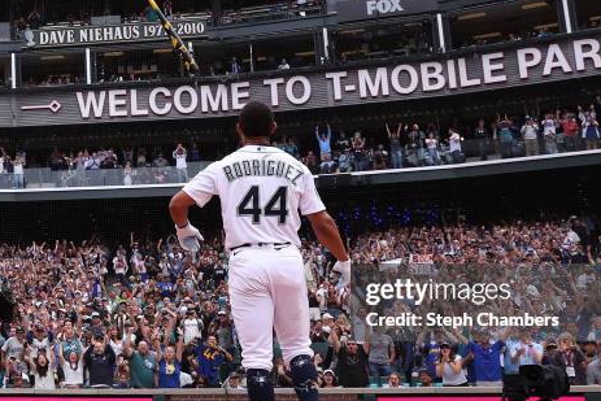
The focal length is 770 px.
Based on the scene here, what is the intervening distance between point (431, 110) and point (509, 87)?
3.58m

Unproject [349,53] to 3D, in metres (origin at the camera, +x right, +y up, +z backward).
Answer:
(2.30, 6.85, -36.21)

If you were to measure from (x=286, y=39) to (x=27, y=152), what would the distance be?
43.9ft

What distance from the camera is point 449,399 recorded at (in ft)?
38.2

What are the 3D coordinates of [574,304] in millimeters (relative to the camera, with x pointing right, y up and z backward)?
(4421, -1678, -12538)

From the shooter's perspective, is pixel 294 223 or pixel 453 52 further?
pixel 453 52

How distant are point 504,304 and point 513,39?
22.9 metres

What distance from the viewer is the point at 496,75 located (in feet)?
101

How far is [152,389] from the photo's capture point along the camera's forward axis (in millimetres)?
12749

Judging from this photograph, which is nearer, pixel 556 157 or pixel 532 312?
pixel 532 312

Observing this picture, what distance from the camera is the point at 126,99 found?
34.2m

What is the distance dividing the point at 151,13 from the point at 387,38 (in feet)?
36.0

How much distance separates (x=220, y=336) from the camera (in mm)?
14389

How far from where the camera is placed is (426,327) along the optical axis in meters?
13.2

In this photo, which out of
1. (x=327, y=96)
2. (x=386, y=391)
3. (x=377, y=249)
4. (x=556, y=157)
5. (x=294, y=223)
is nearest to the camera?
(x=294, y=223)

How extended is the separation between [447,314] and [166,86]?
926 inches

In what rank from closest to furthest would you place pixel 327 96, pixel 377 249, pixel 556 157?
pixel 377 249 → pixel 556 157 → pixel 327 96

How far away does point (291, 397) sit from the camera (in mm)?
11777

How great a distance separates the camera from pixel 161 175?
29.6 m

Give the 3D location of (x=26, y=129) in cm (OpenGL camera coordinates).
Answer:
(-1265, 330, -3529)

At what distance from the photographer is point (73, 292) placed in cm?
2180

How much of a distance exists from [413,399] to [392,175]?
18.4 m
